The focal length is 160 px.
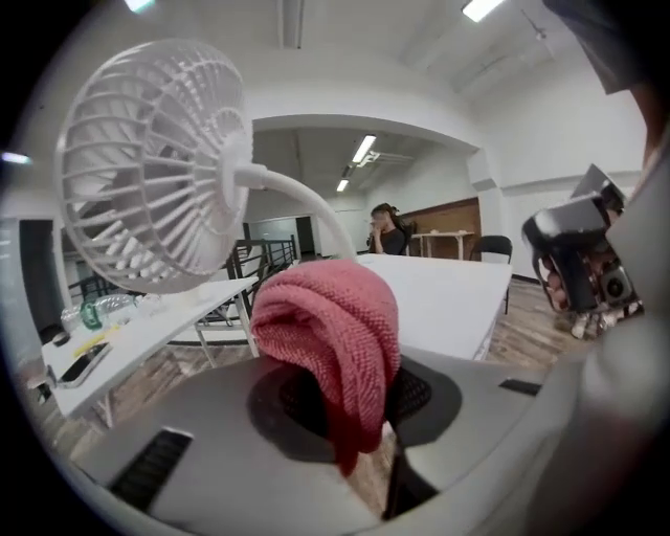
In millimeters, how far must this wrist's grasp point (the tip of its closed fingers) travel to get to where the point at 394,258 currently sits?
732

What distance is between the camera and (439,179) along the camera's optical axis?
290.3cm

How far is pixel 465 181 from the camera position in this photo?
232.2cm

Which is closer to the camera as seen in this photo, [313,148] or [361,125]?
[361,125]

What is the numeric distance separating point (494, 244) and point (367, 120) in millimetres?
1808

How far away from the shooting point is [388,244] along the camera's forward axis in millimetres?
1440

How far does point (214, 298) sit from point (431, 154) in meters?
4.183

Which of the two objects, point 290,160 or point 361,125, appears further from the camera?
point 290,160

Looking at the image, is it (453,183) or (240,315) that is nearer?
(240,315)

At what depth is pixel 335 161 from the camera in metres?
4.410

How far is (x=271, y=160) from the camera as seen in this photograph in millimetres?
3708

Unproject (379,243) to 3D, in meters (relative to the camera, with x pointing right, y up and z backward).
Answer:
(0.296, 0.166, -1.511)

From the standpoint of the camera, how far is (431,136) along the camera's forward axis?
5.145 ft

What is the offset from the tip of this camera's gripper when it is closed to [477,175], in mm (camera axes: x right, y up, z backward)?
(2019, 1398, -1761)

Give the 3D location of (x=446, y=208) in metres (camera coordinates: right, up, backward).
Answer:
(2.104, 1.118, -2.997)

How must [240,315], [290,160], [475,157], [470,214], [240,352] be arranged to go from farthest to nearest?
[290,160] > [470,214] > [475,157] > [240,352] > [240,315]

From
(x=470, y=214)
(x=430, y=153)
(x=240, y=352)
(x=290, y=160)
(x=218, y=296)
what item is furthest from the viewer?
(x=290, y=160)

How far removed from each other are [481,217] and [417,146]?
7.912 ft

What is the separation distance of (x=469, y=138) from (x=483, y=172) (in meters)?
0.551

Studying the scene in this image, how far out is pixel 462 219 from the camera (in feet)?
8.770

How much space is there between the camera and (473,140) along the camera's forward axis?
5.282 feet

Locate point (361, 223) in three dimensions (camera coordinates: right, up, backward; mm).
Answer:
(486, 1446, -6019)

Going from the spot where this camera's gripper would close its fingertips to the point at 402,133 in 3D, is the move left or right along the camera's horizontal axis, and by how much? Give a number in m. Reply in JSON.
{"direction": "right", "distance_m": 0.643}

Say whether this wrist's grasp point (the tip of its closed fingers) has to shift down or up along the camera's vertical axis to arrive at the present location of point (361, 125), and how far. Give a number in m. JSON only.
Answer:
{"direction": "up", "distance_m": 1.538}

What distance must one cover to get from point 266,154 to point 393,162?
3324 millimetres

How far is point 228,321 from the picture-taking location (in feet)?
2.169

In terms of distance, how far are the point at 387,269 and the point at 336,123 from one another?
5.521ft
